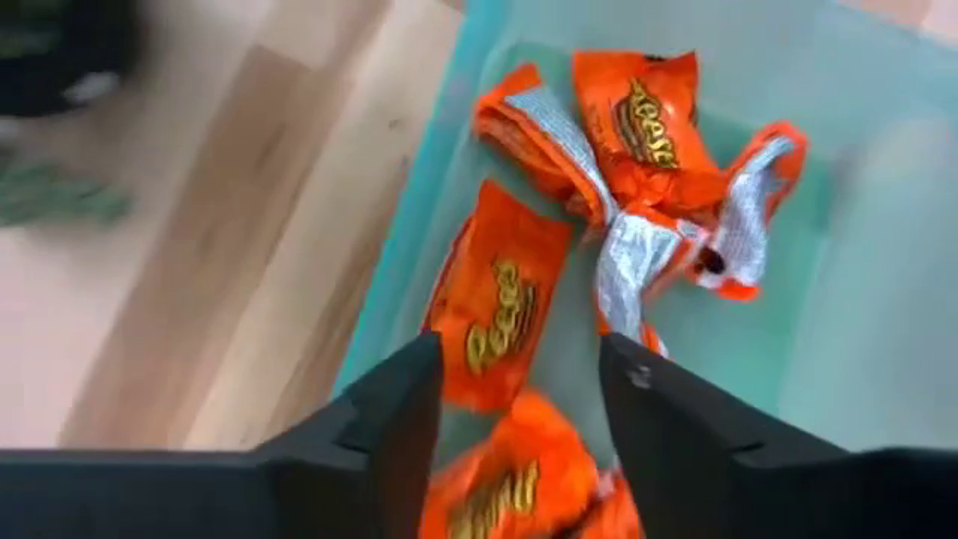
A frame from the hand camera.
Prompt: Compute the distance from the fingertips to the orange candy. Reply in plain English.
Response: The gap from the gripper tips to the orange candy is around 6.0 centimetres.

